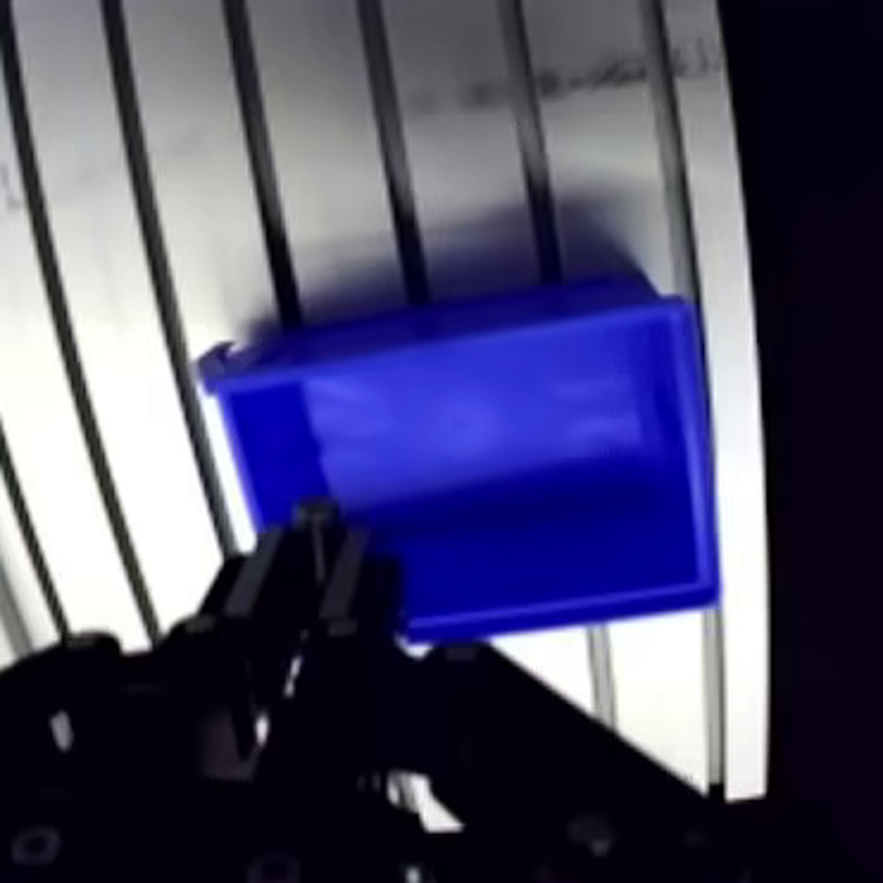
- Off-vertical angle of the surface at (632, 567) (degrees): 6
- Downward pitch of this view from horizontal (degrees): 70
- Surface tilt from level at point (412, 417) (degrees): 1
